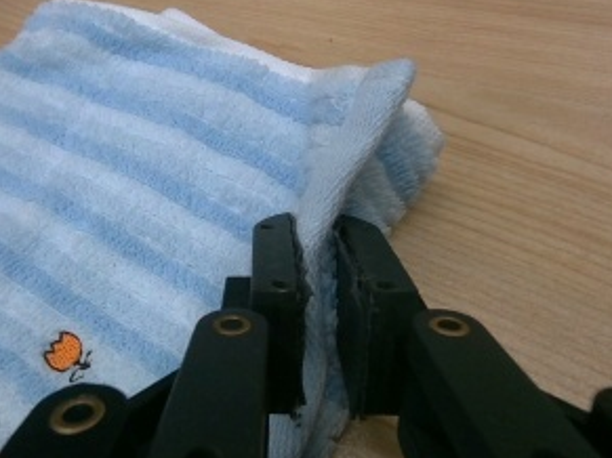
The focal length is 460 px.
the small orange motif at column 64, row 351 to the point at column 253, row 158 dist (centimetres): 6.1
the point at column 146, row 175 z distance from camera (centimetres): 11.6
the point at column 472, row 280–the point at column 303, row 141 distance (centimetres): 5.2
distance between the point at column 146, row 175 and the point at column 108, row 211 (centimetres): 1.3
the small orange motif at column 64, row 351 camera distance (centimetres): 9.8
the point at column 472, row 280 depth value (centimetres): 11.1
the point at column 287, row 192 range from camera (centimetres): 9.7
